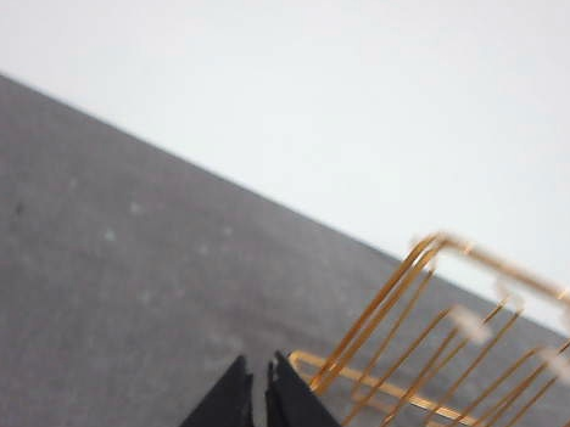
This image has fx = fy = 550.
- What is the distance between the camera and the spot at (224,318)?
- 480 millimeters
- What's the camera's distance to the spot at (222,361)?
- 428 millimeters
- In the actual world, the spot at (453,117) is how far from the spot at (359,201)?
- 169 millimeters
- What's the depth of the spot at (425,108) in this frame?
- 763 millimeters
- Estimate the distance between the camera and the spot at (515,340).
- 832 millimeters
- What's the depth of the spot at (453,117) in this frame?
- 773 millimeters
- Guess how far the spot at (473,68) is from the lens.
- 745 millimeters
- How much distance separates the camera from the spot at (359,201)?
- 816 millimeters
